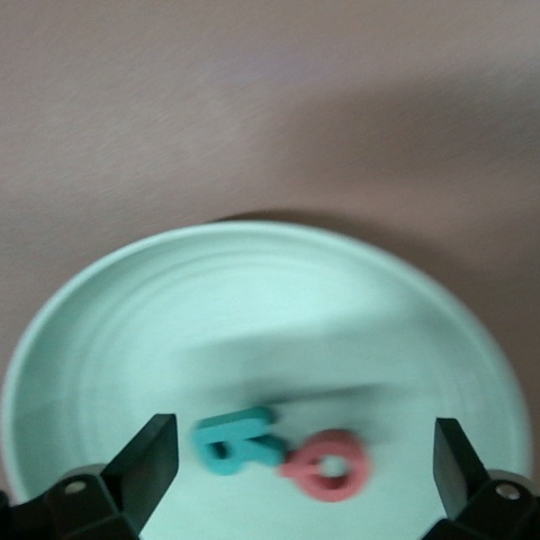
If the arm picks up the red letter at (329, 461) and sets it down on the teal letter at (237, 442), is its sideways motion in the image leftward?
yes

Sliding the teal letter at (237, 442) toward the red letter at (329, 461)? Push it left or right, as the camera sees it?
right

